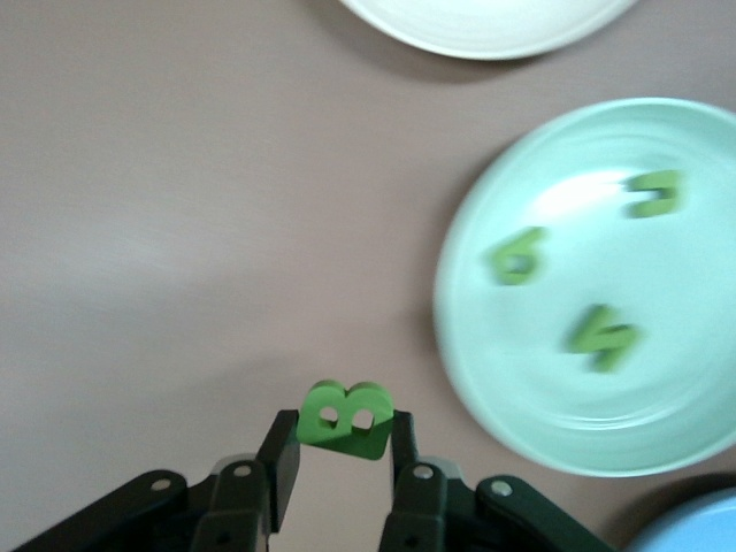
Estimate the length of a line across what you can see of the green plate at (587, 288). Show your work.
Actual size ≈ 19.1 cm
Edge pixels: (585, 108), (585, 473)
Size in the image = 473 − 108 = 365 px
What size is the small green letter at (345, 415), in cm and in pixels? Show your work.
Actual size ≈ 3.1 cm
Edge pixels: (303, 405), (391, 426)
Size in the image = √((391 − 303)² + (426 − 405)²) = 90 px
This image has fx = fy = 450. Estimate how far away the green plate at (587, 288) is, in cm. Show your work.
Depth = focal length × actual size / size in the image = 450 × 19.1 / 365 = 23.5 cm
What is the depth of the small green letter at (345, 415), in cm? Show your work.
Depth = focal length × actual size / size in the image = 450 × 3.1 / 90 = 15.5 cm
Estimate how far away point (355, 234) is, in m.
0.249
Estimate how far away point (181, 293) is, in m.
0.253
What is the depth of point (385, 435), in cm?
15.1
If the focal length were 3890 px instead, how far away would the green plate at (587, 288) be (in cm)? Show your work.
Depth = focal length × actual size / size in the image = 3890 × 19.1 / 365 = 203.6 cm
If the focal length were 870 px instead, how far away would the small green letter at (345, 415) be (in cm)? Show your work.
Depth = focal length × actual size / size in the image = 870 × 3.1 / 90 = 30.0 cm
